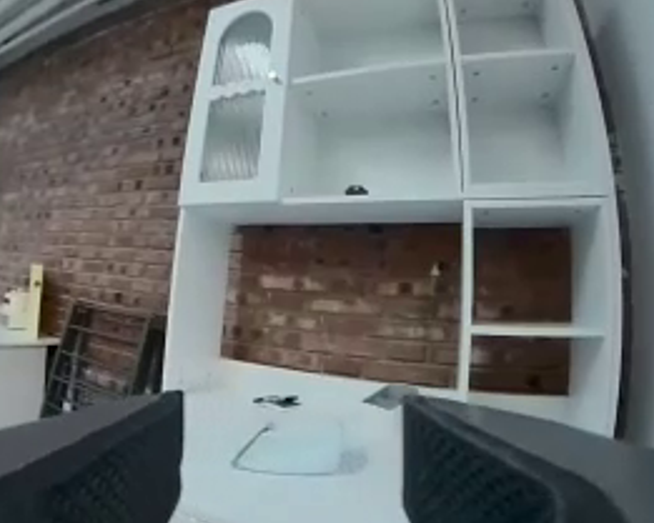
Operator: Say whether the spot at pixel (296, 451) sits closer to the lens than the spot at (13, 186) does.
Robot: Yes.
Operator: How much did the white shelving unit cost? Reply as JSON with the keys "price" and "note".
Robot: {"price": null, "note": "The photo doesn't show what the shelving unit cost."}
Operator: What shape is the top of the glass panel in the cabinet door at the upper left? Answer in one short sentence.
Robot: The top of the glass panel is a rounded arch.
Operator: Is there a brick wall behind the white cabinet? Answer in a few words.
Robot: Yes, there is.
